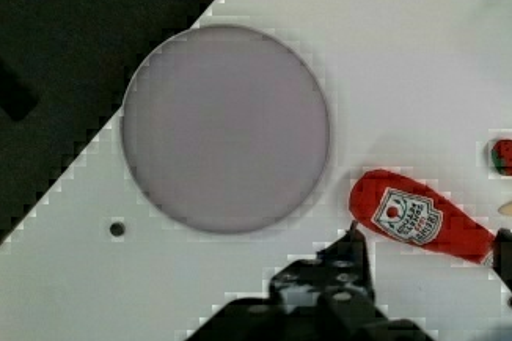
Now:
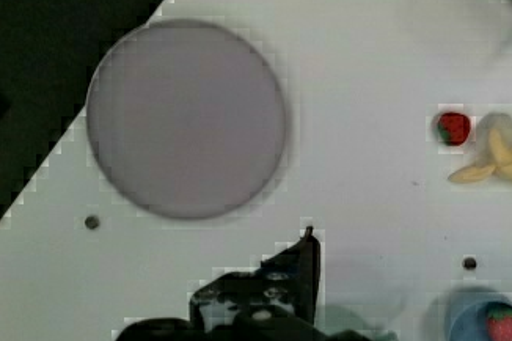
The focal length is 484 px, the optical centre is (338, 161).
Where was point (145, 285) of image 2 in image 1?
[52, 237]
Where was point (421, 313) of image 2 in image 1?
hidden
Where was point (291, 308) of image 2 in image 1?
on the gripper
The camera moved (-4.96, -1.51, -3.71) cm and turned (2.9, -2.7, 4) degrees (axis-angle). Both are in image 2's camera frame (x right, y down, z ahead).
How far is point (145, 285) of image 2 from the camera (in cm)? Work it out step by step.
Match in image 1: (52, 237)
Lens distortion: small
With the camera's turn undone = (52, 237) rotated by (-2.9, 2.7, -4) degrees = (86, 279)
Parallax in x = 86 − 145 = -59 px
Pixels from centre = 86 − 338 = -252 px
Depth = (focal length × move right − pixels from centre × move ahead) / parallax = (484 × (-4.96) − (-252) × (-3.71)) / (-59) = (-2400.64 − 934.92) / (-59) = -3335.56 / (-59) = 56.5 cm
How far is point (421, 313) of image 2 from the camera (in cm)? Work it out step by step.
Match in image 1: hidden, so can't triangulate
Depth by eye ≈ 58.3 cm
